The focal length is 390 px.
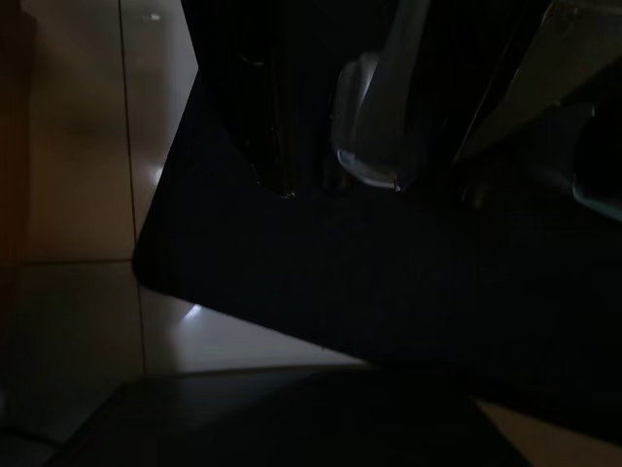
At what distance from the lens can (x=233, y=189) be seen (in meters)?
0.64

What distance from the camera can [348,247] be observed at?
2.200ft

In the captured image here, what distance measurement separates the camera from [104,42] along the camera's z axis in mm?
613

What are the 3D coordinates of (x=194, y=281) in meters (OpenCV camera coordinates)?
(-0.191, 0.064, 0.648)

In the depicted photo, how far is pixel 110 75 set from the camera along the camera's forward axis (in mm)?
617

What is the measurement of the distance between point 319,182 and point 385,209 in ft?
0.40

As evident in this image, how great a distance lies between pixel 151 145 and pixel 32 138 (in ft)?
0.55

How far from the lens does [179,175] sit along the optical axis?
62.8 centimetres

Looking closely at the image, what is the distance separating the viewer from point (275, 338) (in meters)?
0.67

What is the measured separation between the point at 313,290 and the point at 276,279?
0.213 feet

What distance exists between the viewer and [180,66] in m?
0.62

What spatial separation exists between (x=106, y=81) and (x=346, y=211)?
0.44 m

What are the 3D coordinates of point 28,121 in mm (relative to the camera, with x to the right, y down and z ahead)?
(-423, -184, 585)

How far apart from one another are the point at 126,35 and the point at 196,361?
0.54 m

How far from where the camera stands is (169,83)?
625 millimetres

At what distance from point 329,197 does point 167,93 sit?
0.31 meters

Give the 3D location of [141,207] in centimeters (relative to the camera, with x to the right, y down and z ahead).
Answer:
(-27.6, -5.8, 63.9)

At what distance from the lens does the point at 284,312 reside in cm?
66.3
